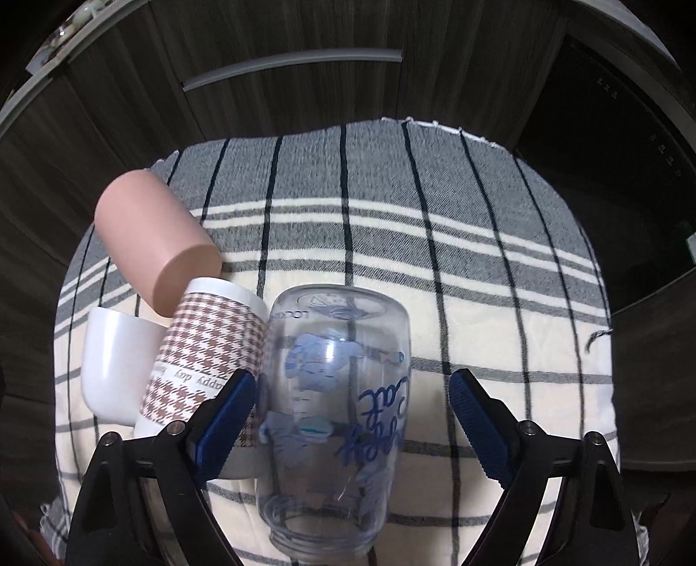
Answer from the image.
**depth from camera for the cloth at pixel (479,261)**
Depth: 17.8 cm.

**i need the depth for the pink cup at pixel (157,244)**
That's 12.2 cm.

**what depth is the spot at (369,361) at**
9.2 cm, roughly.

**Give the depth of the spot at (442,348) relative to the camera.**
Somewhere near 15.9 cm.

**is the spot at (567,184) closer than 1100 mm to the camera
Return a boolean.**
True

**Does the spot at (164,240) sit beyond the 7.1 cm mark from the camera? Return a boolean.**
True

